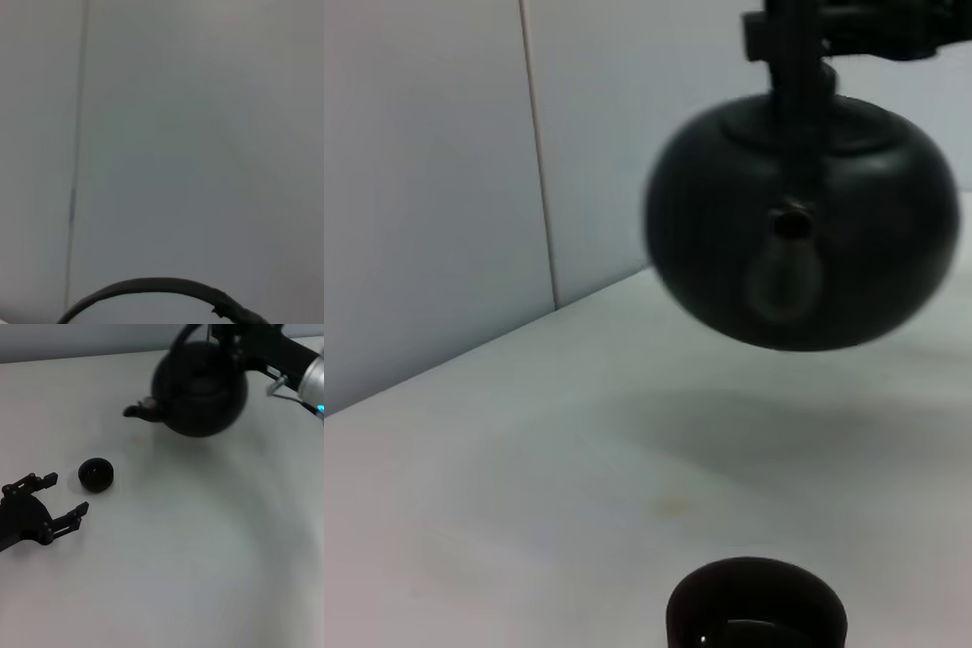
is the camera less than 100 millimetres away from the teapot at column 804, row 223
No.
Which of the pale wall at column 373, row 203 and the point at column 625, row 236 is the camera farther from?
In this photo, of the pale wall at column 373, row 203 and the point at column 625, row 236, the more distant one is the point at column 625, row 236.
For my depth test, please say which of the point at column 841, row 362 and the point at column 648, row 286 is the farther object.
Of the two, the point at column 841, row 362 and the point at column 648, row 286, the farther is the point at column 648, row 286.
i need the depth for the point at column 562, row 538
The distance from the camera to the point at column 562, row 538 is 326 millimetres.
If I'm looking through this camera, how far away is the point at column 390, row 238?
The depth at the point at column 390, row 238 is 459 millimetres.
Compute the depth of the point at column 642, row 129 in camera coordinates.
The distance from the camera to the point at column 642, row 129 is 602 millimetres.
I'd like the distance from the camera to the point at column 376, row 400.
The camera's distance to the point at column 376, row 400 comes out to 457 millimetres.
